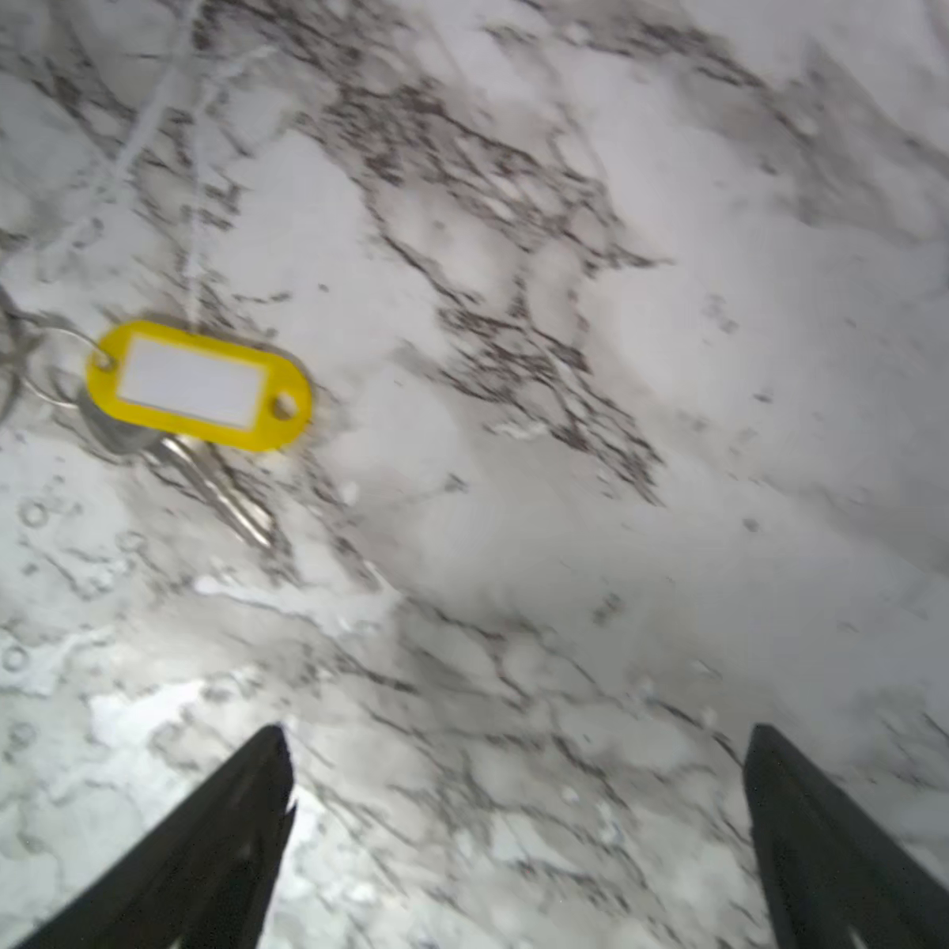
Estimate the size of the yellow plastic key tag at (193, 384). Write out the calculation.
True size: about 5.0 cm
Opposite edges: (89, 359), (310, 414)
Size in pixels = sqrt((310 - 89)^2 + (414 - 359)^2) = 228 px
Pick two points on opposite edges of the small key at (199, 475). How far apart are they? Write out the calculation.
True size: about 5.3 cm
Opposite edges: (78, 396), (275, 525)
Size in pixels = sqrt((275 - 78)^2 + (525 - 396)^2) = 235 px
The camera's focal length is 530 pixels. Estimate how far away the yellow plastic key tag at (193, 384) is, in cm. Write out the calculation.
Distance from the camera = focal length * true size / size in pixels = 530 * 5.0 / 228 = 11.6 cm
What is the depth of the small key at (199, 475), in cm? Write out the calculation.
Distance from the camera = focal length * true size / size in pixels = 530 * 5.3 / 235 = 12.0 cm
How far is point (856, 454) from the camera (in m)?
0.14
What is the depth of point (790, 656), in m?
0.14
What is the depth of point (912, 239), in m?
0.14
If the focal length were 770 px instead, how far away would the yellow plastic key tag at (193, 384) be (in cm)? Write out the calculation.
Distance from the camera = focal length * true size / size in pixels = 770 * 5.0 / 228 = 16.9 cm
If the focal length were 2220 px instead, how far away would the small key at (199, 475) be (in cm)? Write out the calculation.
Distance from the camera = focal length * true size / size in pixels = 2220 * 5.3 / 235 = 50.1 cm
